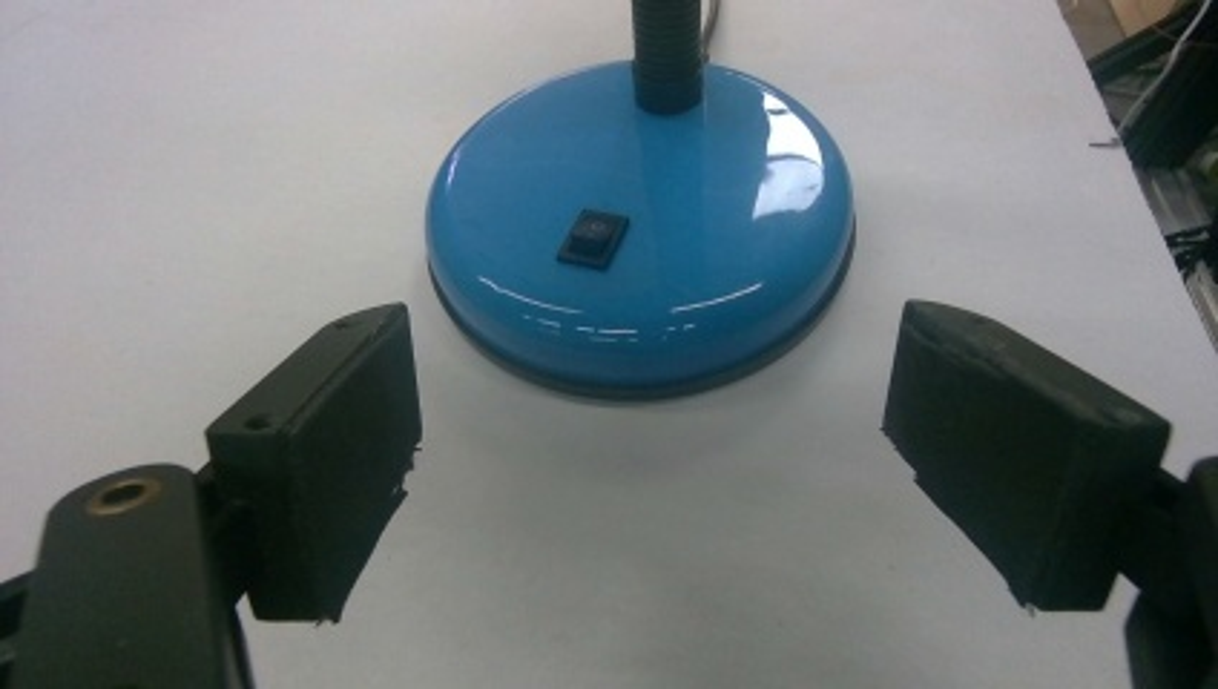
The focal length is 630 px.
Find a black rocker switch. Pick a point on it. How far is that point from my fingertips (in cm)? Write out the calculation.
Where the fingertips would meet: at (656, 392), depth ≈ 11.2 cm
Black rocker switch: at (596, 236), depth ≈ 17.6 cm
Ahead = object depth - fingertip depth = 17.6 - 11.2 = 6.4 cm
Right of the fingertips ≈ -1.2 cm
Down from the fingertips ≈ -3.9 cm
Distance = √(ahead² + right² + down²) = √(6.4² + (-1.2)² + (-3.9)²) = 7.6 cm
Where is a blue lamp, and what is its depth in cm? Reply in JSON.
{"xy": [642, 242], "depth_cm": 17.9}
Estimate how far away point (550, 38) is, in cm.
28.8
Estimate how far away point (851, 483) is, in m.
0.15
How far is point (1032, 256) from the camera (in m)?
0.19
